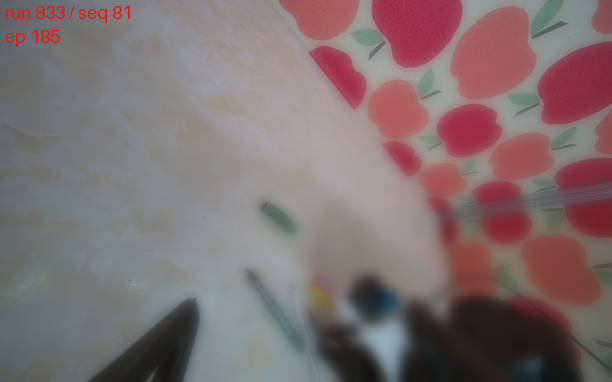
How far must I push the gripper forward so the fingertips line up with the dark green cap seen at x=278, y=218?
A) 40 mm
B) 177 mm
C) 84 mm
B
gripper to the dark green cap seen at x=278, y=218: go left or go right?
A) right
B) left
B
